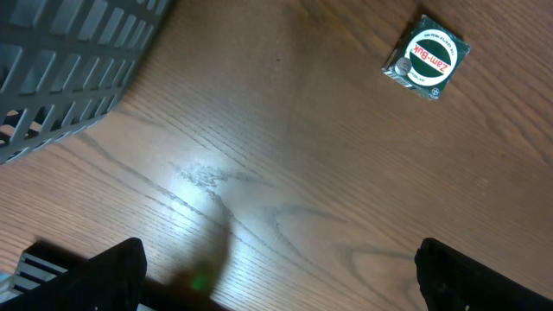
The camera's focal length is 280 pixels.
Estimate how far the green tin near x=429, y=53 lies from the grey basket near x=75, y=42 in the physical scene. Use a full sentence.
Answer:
The distance from the grey basket near x=75, y=42 to the green tin near x=429, y=53 is 302 mm.
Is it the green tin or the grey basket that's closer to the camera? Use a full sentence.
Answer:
Weighing the green tin against the grey basket for camera distance, the nearer is the grey basket.
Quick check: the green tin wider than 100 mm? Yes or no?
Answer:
no
